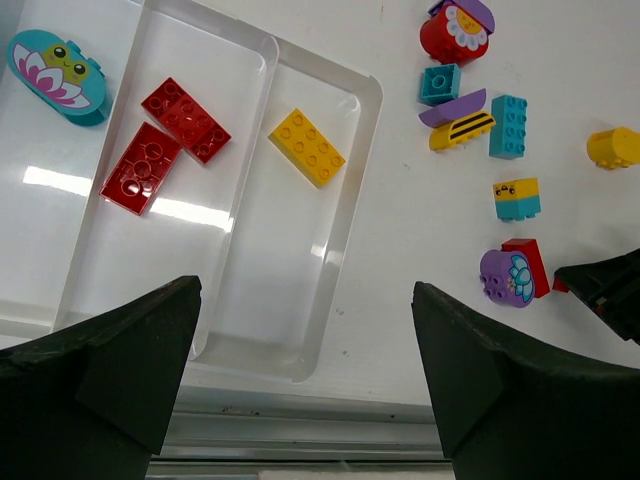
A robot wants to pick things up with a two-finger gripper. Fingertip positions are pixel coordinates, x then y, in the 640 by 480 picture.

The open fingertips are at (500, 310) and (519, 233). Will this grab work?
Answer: Yes

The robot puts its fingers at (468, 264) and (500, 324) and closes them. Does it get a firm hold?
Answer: No

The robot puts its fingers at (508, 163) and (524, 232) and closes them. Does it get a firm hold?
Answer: Yes

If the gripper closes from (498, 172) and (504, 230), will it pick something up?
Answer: Yes

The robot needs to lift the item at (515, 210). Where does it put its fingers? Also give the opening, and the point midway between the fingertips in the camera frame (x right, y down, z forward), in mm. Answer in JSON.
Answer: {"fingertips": [[507, 173], [514, 225]], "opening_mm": 59, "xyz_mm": [214, -49, 438]}

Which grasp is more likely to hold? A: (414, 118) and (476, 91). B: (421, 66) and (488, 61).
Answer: A

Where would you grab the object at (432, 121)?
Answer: [[427, 63], [455, 148]]

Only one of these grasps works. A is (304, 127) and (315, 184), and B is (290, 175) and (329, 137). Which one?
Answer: B

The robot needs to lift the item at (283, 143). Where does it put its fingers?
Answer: [[285, 171], [324, 130]]

